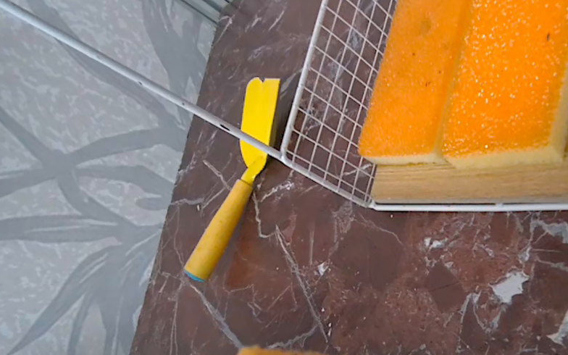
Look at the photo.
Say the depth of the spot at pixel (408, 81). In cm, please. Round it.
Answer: About 32 cm.
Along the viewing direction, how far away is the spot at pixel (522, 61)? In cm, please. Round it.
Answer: About 25 cm.
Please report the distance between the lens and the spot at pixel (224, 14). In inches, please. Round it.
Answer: About 31 in.
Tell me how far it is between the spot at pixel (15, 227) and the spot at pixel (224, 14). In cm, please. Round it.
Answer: About 38 cm.
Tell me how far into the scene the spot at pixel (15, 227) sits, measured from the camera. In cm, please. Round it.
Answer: About 70 cm.
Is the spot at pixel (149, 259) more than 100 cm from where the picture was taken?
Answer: No.
